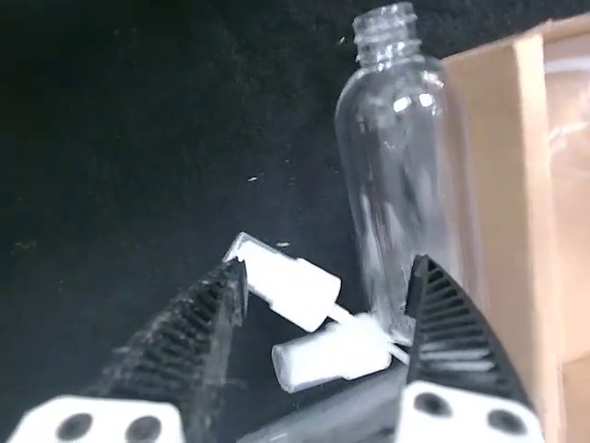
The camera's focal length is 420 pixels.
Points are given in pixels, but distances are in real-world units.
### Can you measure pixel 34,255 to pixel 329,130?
12.0cm

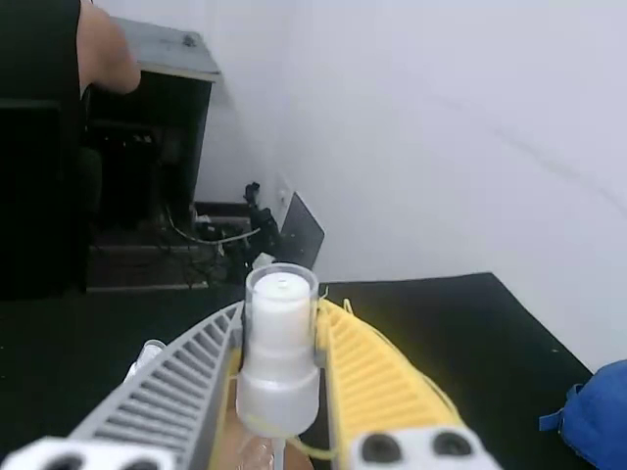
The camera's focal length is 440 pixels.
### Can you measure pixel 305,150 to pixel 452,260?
76.1cm

